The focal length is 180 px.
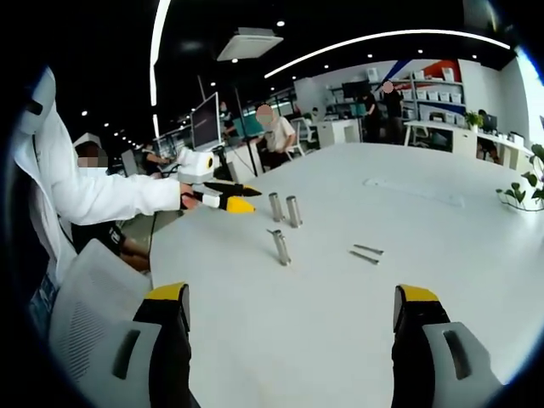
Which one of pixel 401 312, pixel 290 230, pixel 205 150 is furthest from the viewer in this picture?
pixel 205 150

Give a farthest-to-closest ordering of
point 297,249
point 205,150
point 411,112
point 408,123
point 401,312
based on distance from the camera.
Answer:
point 411,112, point 408,123, point 205,150, point 297,249, point 401,312

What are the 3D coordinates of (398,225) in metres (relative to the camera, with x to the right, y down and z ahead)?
(0.219, 0.033, 0.292)

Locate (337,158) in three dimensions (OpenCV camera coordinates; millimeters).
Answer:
(244, -223, 763)

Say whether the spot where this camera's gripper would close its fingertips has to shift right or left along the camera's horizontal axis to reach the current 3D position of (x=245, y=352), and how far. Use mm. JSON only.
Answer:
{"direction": "left", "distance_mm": 48}

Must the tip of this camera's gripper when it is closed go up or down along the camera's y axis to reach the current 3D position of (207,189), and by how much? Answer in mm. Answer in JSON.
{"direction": "up", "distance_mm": 98}

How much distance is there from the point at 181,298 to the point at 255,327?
146 mm

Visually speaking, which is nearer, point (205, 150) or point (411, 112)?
point (205, 150)

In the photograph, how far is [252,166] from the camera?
198.1 cm

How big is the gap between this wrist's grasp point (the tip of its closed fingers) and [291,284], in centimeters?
12.8

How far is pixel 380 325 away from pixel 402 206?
28.0 cm

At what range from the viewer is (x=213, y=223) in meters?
0.467

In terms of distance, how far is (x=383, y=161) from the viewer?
2.021 feet

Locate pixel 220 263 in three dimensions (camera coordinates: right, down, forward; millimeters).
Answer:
(-116, 104, 314)

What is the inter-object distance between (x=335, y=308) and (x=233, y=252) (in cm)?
22.0

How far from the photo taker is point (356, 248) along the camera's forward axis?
0.275 m

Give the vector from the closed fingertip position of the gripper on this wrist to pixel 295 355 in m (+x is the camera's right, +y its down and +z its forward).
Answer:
(0.010, 0.098, 0.022)

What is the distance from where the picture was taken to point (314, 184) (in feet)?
1.804

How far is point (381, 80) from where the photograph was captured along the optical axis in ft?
11.406

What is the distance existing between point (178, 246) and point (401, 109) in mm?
5331

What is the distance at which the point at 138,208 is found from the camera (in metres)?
0.287

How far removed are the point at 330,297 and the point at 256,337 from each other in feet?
0.353

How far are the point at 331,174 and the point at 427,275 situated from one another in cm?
46.9

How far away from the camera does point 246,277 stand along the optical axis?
27.3 centimetres

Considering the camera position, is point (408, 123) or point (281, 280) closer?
point (281, 280)

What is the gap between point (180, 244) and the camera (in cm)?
40.4

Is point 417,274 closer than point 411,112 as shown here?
Yes
